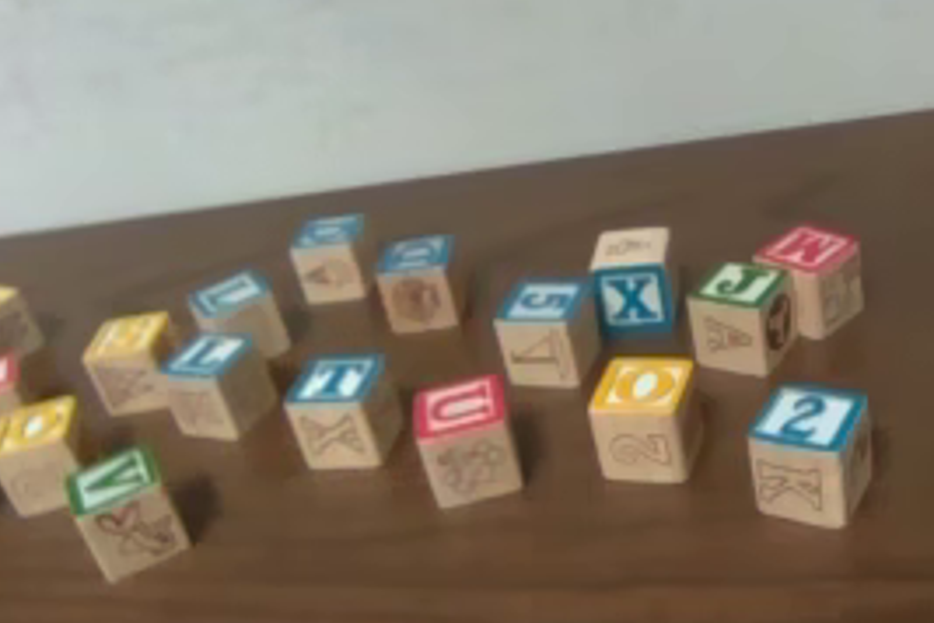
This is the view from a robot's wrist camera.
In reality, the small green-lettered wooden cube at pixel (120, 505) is 3.0 cm wide.
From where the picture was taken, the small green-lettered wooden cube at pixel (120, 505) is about 37.7 cm away.
